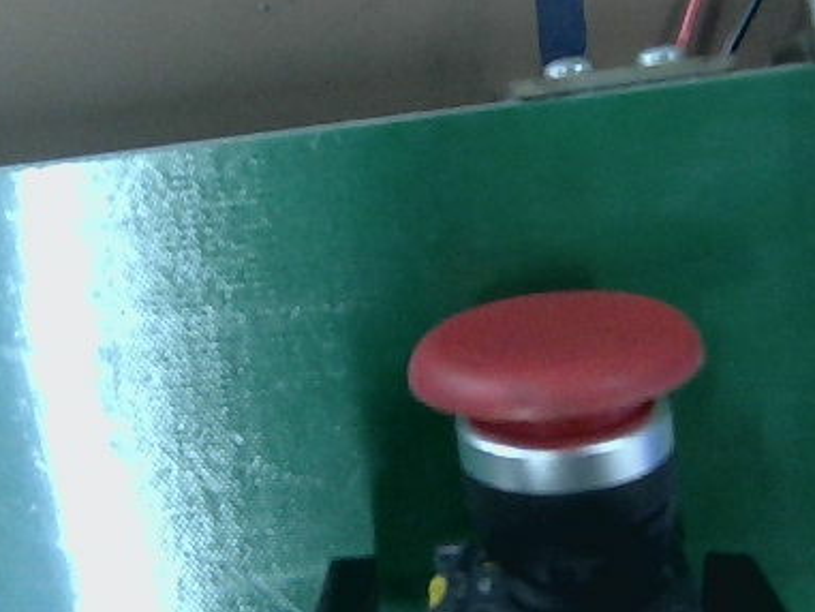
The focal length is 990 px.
The red-capped button seen at [552, 369], length end to end in mm?
I'd say 40 millimetres.
From the camera, how far is the red-capped button seen at [552, 369] in mm?
About 133 millimetres.
